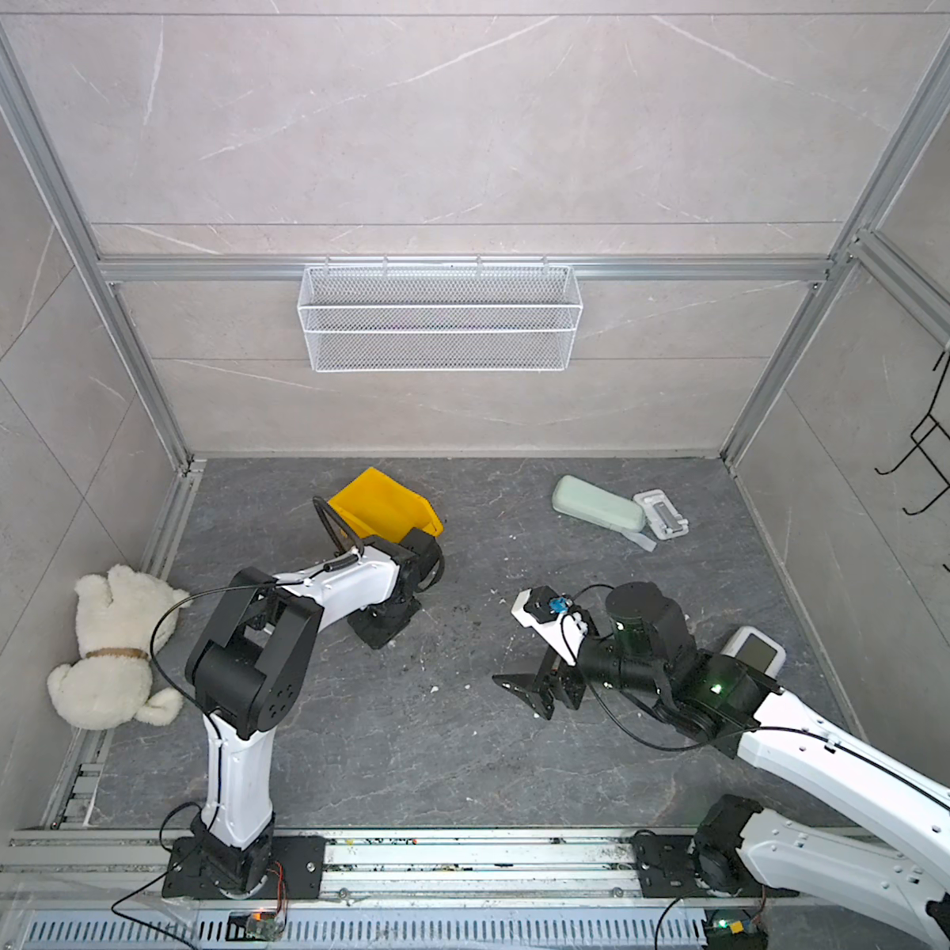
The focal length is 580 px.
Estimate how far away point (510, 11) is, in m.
0.70
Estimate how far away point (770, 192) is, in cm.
87.2
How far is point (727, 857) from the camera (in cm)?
65.1
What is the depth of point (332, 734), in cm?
86.3
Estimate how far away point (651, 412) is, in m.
1.20
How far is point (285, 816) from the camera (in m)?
0.80
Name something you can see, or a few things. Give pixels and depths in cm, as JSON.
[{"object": "aluminium base rail", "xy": [66, 890], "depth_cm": 73.6}, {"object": "clear plastic box", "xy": [666, 520], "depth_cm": 111.0}, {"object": "white wire mesh basket", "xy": [343, 328], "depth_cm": 95.8}]
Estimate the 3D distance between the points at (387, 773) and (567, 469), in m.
0.70
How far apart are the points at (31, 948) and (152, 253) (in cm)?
97.1
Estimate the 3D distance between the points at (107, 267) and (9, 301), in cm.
18.7
